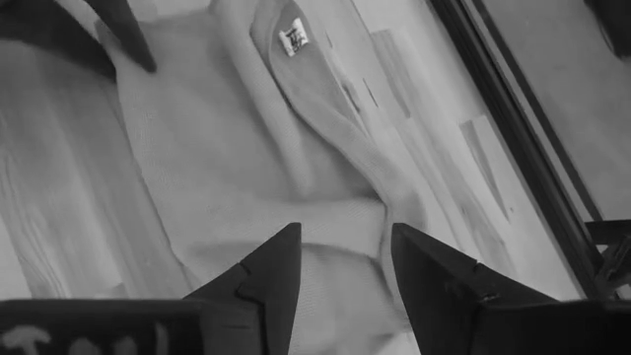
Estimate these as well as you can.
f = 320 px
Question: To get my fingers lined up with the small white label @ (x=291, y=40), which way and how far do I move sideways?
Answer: left: 33 millimeters

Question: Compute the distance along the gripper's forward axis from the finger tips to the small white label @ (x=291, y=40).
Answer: roughly 196 millimeters

